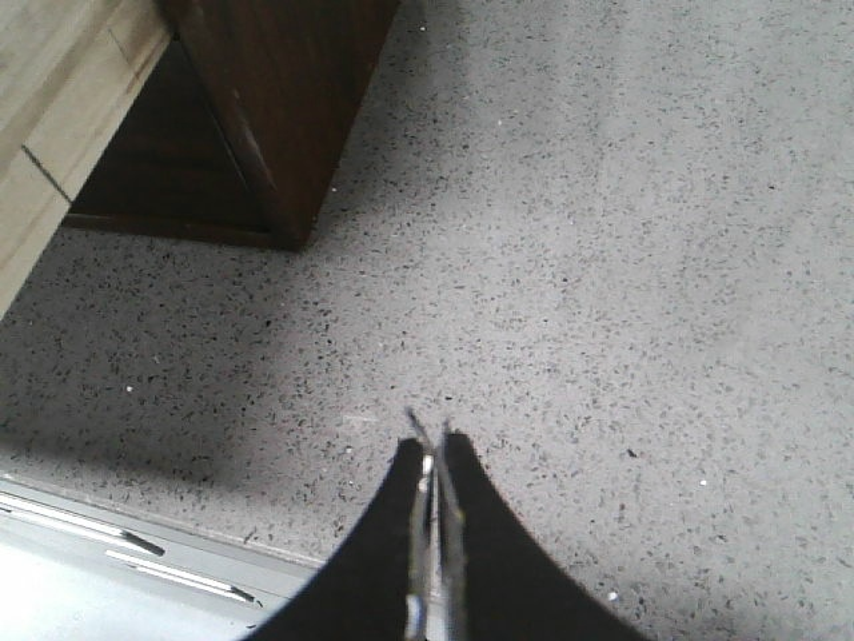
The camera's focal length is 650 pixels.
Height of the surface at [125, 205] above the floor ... 2.2 cm.
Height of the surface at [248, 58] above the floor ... 9.8 cm.
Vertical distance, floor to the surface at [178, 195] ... 3.5 cm.
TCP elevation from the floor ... 12.8 cm.
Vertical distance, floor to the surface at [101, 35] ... 13.6 cm.
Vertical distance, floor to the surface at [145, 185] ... 3.9 cm.
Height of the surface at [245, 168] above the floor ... 5.6 cm.
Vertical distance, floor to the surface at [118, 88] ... 12.1 cm.
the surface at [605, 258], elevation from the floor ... 0.0 cm.
